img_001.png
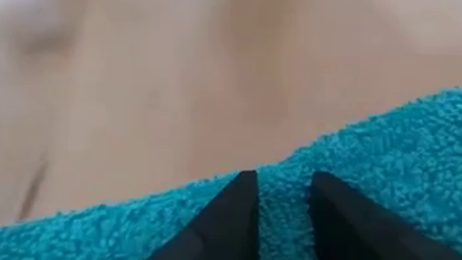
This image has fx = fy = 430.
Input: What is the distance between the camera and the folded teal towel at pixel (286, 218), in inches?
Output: approximately 4.0 inches
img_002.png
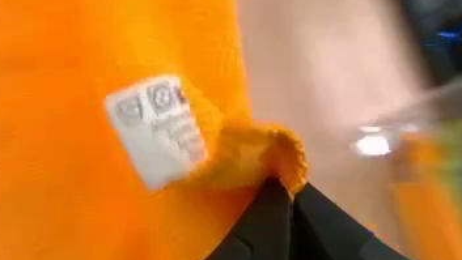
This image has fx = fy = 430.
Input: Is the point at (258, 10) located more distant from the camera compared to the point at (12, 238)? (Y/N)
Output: Y
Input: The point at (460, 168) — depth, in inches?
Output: approximately 12.9 inches
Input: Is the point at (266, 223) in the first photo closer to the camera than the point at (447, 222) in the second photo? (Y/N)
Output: Y
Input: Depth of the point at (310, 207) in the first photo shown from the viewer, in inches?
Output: approximately 4.3 inches
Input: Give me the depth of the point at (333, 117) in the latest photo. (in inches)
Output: approximately 13.2 inches
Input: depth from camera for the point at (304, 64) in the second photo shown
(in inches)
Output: approximately 13.1 inches
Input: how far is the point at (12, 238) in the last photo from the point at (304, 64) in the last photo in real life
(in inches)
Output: approximately 9.3 inches
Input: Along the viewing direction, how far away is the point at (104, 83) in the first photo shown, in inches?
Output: approximately 6.2 inches
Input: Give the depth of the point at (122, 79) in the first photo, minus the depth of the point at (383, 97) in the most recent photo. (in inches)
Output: -9.5 inches
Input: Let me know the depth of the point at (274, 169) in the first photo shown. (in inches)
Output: approximately 4.5 inches
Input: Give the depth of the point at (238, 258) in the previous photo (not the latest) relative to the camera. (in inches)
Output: approximately 2.6 inches
